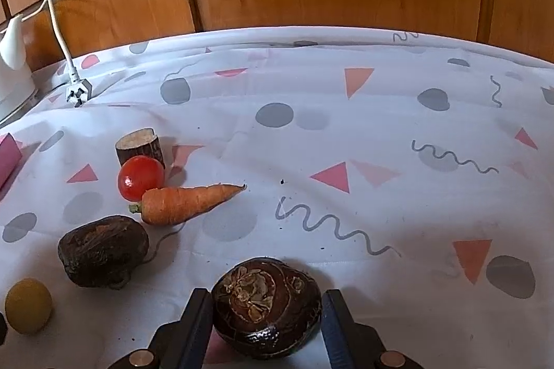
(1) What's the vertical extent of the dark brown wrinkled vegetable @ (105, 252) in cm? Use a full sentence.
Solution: As it sits, the dark brown wrinkled vegetable @ (105, 252) is 2.3 cm tall.
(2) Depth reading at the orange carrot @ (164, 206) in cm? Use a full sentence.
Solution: The photo places the orange carrot @ (164, 206) at a depth of 16.5 cm.
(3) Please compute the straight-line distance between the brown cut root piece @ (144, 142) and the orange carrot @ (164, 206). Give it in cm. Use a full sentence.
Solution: A string stretched from the brown cut root piece @ (144, 142) to the orange carrot @ (164, 206) would measure 5.9 cm.
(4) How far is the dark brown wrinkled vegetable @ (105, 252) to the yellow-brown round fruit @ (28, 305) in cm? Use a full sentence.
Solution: The real-world distance between the dark brown wrinkled vegetable @ (105, 252) and the yellow-brown round fruit @ (28, 305) is approximately 5.2 cm.
